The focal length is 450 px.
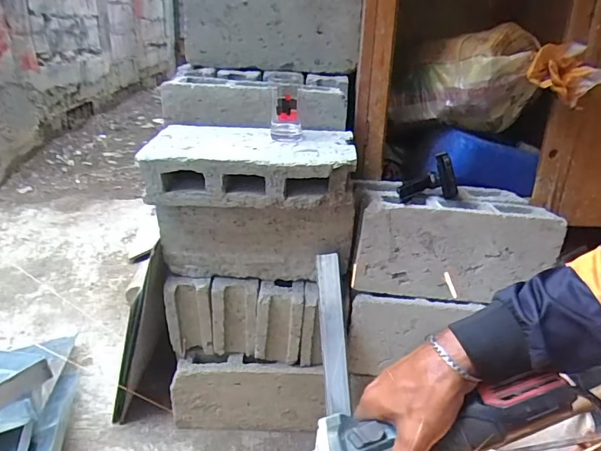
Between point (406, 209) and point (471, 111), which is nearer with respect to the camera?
point (406, 209)

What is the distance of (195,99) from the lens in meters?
0.944

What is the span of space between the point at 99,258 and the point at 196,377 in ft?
3.270

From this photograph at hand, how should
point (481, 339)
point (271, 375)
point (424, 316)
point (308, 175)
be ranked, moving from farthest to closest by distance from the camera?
point (271, 375)
point (424, 316)
point (308, 175)
point (481, 339)

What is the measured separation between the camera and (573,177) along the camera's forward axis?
3.455 ft

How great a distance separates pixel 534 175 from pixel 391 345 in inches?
21.39

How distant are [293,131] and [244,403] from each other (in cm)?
62.5

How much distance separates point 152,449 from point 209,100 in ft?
2.591

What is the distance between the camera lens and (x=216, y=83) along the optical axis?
96.4 cm

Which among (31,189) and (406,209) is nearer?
(406,209)

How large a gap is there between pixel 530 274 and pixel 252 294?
1.884 ft

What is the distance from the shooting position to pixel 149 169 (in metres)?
0.809

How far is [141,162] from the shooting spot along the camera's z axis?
2.645 ft

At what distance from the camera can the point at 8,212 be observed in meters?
2.097

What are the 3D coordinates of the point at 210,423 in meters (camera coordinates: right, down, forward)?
(-0.211, 0.466, 1.069)

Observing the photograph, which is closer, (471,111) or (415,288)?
(415,288)

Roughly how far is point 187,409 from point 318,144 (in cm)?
67.5

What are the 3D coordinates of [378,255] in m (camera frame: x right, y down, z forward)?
(0.157, 0.059, 0.893)

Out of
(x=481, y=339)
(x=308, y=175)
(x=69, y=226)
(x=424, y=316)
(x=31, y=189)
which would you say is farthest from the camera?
(x=31, y=189)

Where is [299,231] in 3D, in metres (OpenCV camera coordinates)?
(-0.002, 0.012, 0.928)

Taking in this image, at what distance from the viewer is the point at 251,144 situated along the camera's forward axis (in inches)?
34.26

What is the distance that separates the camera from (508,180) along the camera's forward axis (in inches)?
42.05

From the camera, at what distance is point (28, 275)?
1676mm
